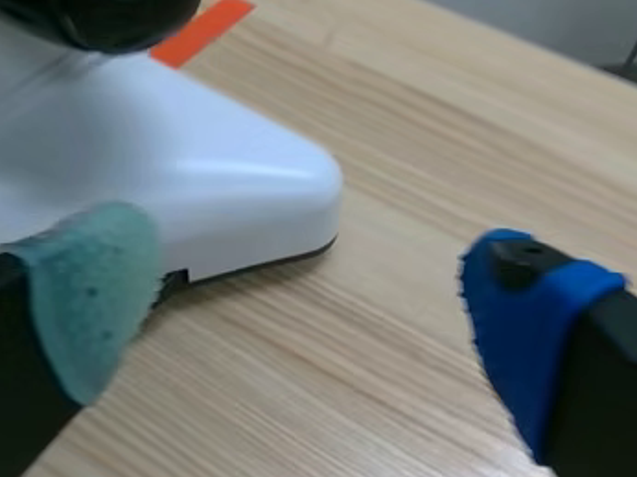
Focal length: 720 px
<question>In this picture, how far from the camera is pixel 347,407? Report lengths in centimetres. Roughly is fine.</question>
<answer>~26 centimetres</answer>
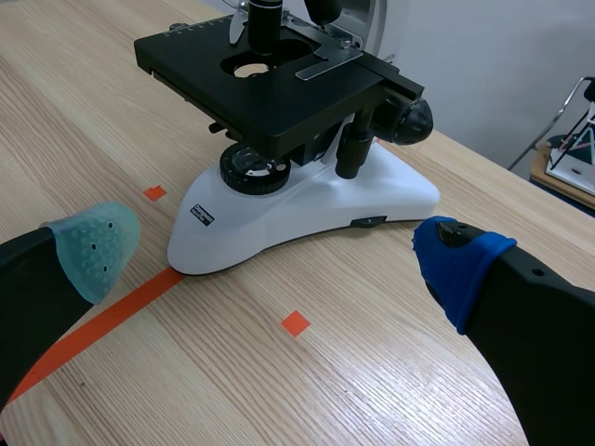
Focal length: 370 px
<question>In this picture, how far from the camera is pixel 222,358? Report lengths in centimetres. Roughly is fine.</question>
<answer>~30 centimetres</answer>
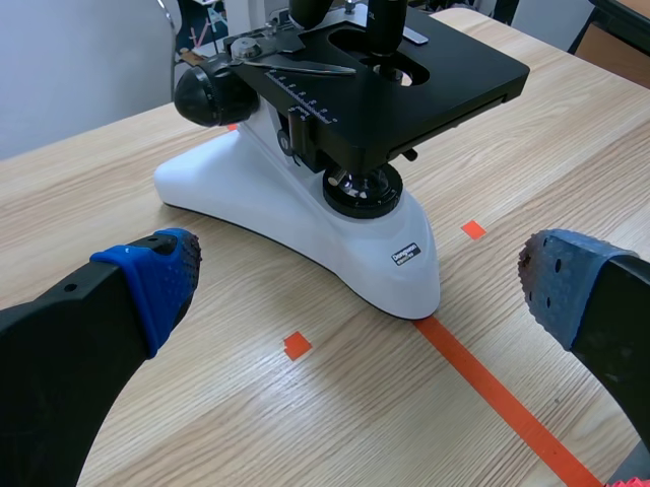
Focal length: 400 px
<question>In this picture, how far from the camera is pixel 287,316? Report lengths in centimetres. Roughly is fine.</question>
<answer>~34 centimetres</answer>
